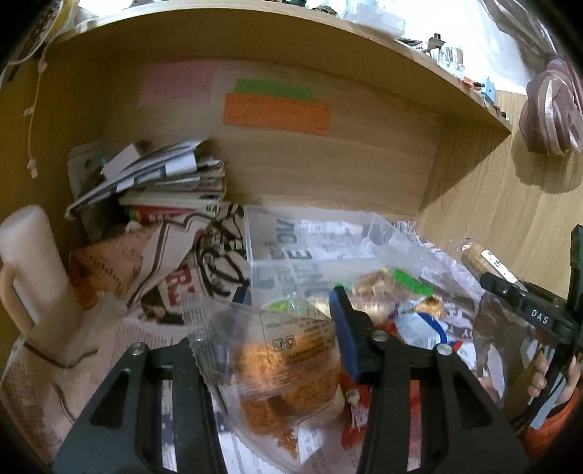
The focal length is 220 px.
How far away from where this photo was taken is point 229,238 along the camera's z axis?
0.377 metres

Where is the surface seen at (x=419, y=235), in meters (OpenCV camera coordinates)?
(0.355, -0.001, 0.551)

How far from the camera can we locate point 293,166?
1.411ft

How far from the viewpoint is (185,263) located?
0.973 ft

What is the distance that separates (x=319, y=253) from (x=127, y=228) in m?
0.323

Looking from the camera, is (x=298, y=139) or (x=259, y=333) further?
(x=298, y=139)

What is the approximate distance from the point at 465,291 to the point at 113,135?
0.755 metres

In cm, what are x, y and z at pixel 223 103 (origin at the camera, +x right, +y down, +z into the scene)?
(-12.0, -23.7, 33.9)

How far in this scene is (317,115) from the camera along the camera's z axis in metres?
0.386

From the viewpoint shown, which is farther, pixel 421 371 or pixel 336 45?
pixel 336 45

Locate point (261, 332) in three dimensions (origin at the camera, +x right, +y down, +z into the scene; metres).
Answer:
(-0.011, 0.036, 0.077)

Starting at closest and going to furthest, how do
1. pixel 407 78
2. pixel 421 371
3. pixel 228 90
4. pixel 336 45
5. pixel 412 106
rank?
pixel 421 371
pixel 336 45
pixel 407 78
pixel 228 90
pixel 412 106

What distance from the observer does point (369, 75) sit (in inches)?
11.72

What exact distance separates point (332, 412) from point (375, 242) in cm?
34.0

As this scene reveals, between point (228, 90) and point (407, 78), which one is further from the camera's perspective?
point (228, 90)

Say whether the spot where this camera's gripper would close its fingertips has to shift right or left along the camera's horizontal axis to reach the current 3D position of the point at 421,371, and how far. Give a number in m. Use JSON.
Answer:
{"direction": "right", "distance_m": 0.049}

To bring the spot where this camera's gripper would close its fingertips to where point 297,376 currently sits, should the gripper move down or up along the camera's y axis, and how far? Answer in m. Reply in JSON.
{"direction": "down", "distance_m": 0.019}

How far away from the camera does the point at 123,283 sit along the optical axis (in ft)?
0.806

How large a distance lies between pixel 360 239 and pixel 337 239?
0.055 m

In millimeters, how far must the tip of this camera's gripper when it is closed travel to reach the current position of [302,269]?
117

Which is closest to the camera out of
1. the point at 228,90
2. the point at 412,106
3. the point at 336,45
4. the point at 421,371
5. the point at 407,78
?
the point at 421,371

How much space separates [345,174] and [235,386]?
18.11 inches

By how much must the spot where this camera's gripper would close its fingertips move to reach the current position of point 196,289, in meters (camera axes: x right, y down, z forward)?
(-0.123, 0.036, 0.139)

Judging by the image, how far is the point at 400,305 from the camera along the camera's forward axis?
205 mm

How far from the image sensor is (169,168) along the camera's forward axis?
0.775 ft

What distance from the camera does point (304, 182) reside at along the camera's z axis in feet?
1.481

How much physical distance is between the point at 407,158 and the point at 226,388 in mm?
561
